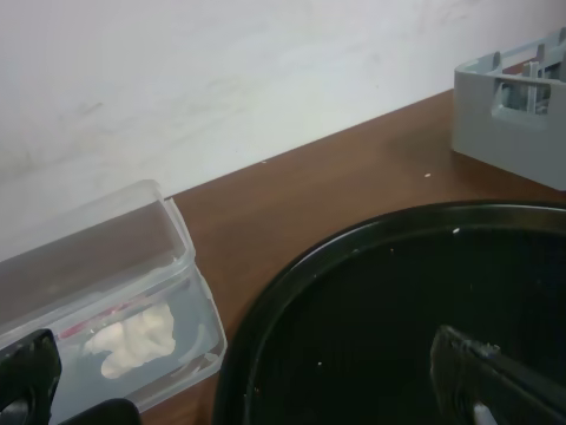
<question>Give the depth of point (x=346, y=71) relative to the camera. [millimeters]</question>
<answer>Roughly 640 mm from the viewpoint.</answer>
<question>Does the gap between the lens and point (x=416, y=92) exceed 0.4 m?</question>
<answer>yes</answer>
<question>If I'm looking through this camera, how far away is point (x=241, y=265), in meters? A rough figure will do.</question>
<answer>Somewhere near 0.42 m.</answer>
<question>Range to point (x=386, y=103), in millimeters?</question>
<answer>691 mm, roughly.</answer>
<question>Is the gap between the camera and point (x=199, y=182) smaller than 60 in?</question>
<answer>yes</answer>
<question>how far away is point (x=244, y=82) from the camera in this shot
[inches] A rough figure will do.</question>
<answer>Approximately 23 in.</answer>
